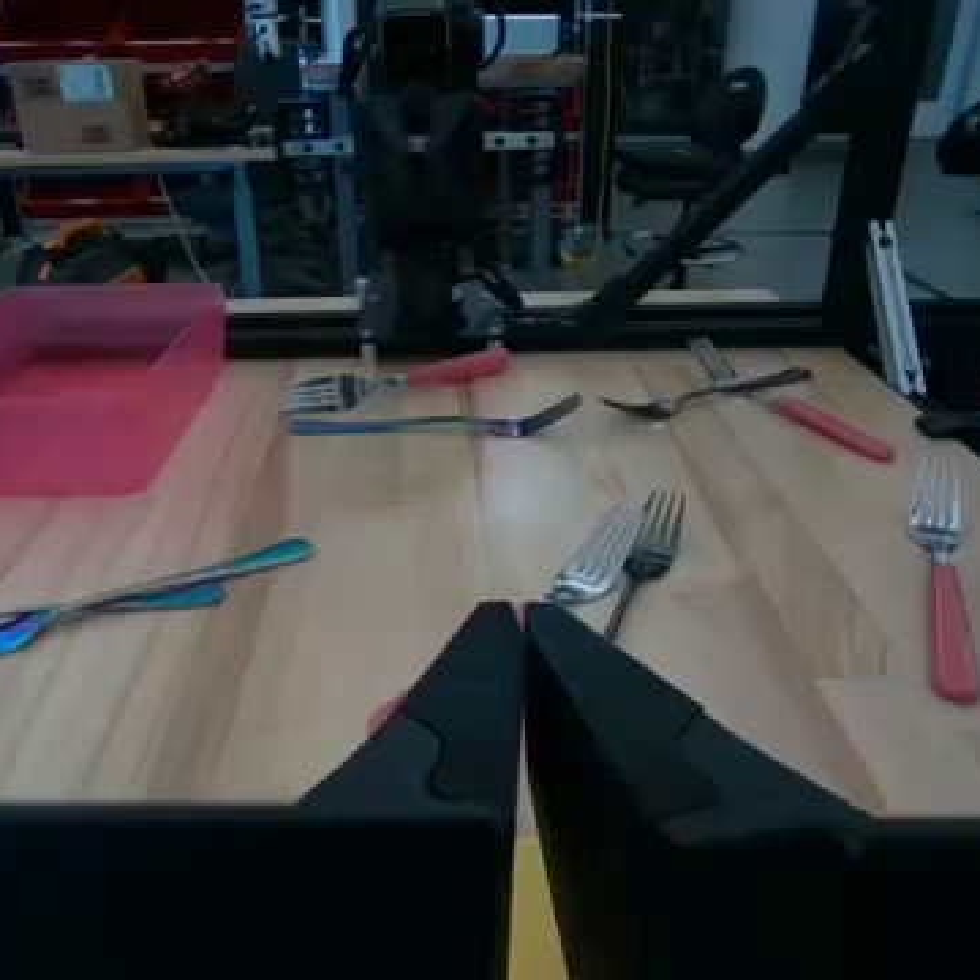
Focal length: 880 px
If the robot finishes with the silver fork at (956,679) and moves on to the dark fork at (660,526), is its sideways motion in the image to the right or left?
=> left
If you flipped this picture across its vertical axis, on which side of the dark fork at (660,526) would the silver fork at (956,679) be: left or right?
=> left
